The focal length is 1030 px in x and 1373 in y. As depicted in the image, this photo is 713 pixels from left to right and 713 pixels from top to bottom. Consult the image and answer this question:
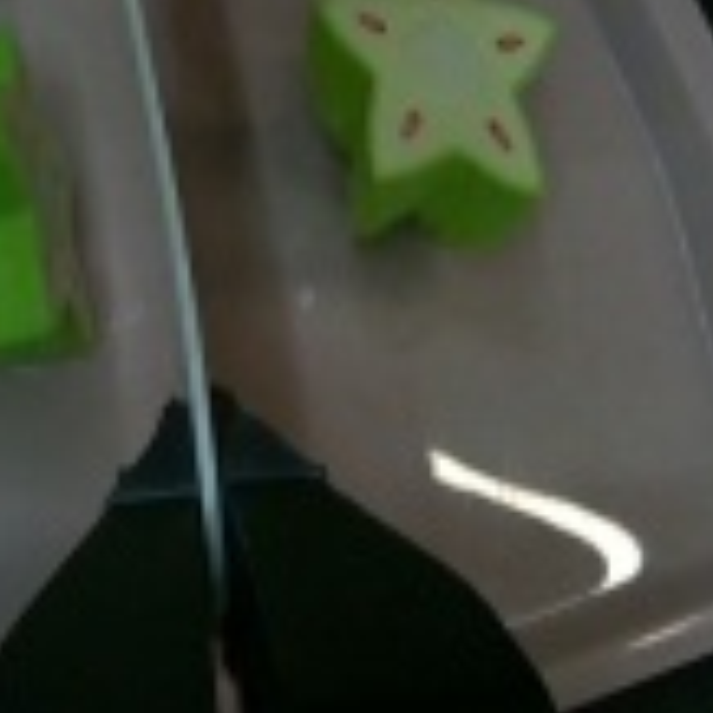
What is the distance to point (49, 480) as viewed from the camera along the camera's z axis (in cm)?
17.4

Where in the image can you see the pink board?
[657, 546]

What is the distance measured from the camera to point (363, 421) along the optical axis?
0.626 ft

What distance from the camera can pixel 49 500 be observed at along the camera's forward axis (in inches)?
6.81

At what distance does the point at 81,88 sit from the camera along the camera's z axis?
0.20 metres
